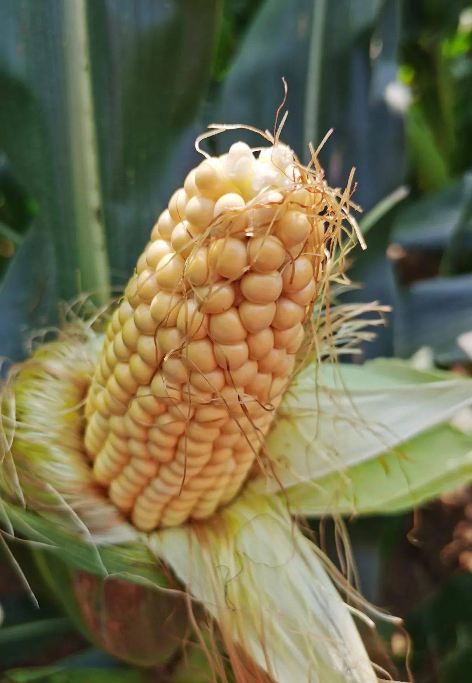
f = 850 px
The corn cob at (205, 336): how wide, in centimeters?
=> I'd put it at 5.7 centimeters.
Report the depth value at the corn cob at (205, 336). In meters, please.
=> About 0.258 meters from the camera.
